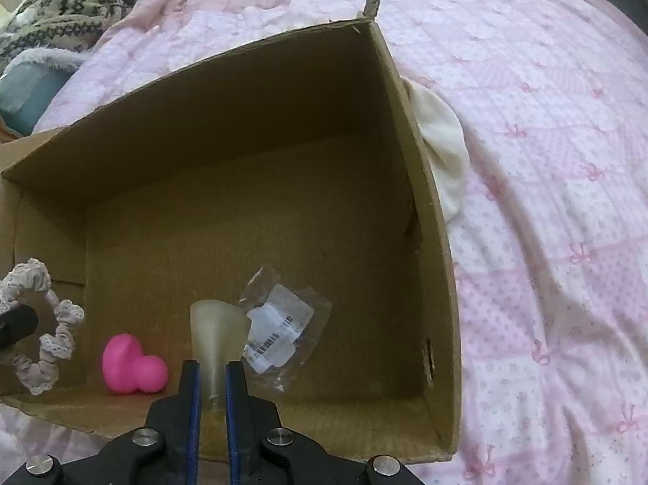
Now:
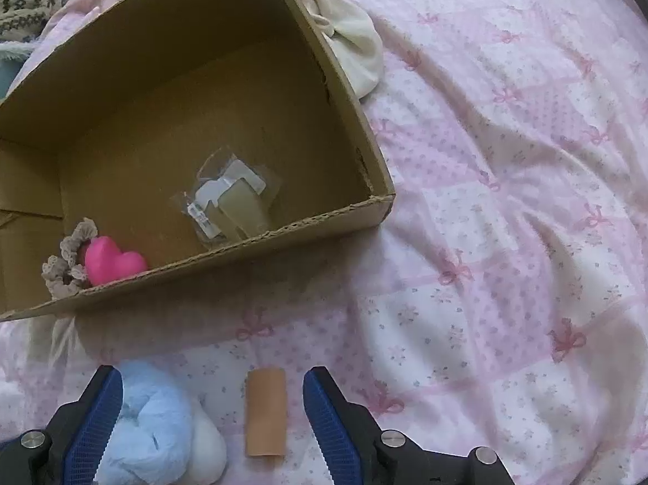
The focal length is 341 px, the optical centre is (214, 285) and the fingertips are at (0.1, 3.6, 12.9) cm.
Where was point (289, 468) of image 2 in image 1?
out of view
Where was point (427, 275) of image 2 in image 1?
[453, 466]
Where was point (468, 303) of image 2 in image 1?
out of view
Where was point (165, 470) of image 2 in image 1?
out of view
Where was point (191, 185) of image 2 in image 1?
[231, 297]
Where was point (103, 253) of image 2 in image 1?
[122, 357]
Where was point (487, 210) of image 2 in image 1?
[531, 401]
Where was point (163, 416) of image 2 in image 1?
out of view
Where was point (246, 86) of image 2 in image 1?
[313, 192]
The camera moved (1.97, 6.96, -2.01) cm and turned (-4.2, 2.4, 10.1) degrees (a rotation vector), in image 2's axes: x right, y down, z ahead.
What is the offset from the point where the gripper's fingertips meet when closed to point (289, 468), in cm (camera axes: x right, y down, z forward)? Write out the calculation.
Same point in image 1: out of view, so can't triangulate
Depth by eye ≈ 16.4 cm
Right of the camera ≈ 4.1 cm
Down from the camera ≈ 10.0 cm
From the fingertips = (right, down, depth) - fingertips = (4.1, 10.0, 16.4) - (0.1, 3.6, 12.9) = (4.0, 6.4, 3.5) cm
Between the fingers? no
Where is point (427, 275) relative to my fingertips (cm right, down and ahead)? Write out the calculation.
Same point in image 1: (453, 466)
Lens distortion: too large to triangulate
Depth by eye ≈ 16.2 cm
Right of the camera ≈ 11.8 cm
Down from the camera ≈ -0.6 cm
From the fingertips = (right, down, depth) - fingertips = (11.8, -0.6, 16.2) - (0.1, 3.6, 12.9) = (11.7, -4.2, 3.3) cm
Between the fingers? no
